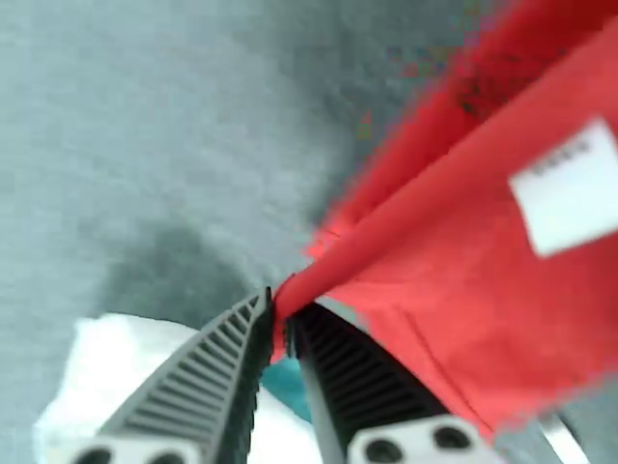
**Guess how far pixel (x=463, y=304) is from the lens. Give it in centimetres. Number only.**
20.3

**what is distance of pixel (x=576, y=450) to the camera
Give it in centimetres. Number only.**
21.4

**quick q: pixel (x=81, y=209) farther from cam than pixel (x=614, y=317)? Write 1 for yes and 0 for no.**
1

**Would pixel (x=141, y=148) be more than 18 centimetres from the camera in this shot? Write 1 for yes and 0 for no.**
1

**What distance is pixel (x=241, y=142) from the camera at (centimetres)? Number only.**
21.9

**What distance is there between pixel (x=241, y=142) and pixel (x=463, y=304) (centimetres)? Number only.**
13.2

